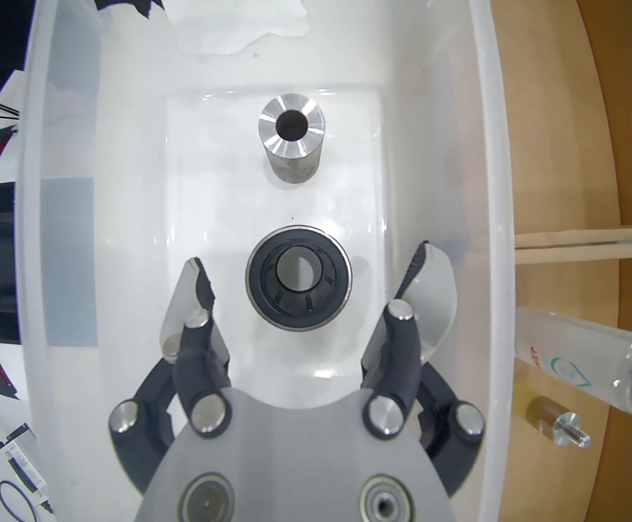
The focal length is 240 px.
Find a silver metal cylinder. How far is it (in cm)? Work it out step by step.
Pixel: (292, 139)
Endpoints: (260, 138), (323, 138)
Size in the image = 323 - 260 = 63 px
Actual size ≈ 3.5 cm
Distance from the camera = focal length * actual size / size in the image = 240 * 3.5 / 63 = 13.3 cm
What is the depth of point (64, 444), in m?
0.180
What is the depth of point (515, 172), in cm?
17.8
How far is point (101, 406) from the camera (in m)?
0.180
